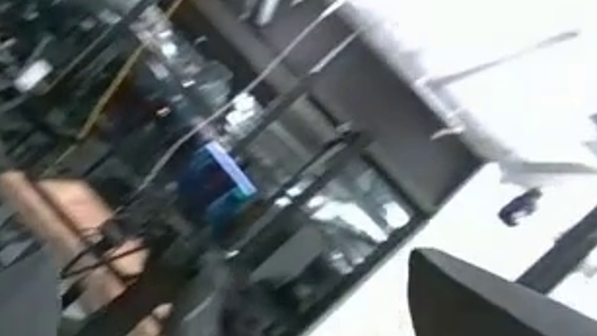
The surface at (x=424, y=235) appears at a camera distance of 5.066 meters.
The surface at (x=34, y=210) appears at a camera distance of 2.158 meters.
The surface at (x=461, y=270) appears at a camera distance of 0.100 meters.
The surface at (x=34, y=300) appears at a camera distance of 0.084 meters.
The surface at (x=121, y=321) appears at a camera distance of 0.911 meters.
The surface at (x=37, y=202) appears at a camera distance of 2.199 meters.
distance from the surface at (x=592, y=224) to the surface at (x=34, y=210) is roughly 1.835 meters
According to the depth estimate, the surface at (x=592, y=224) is 0.900 meters from the camera.
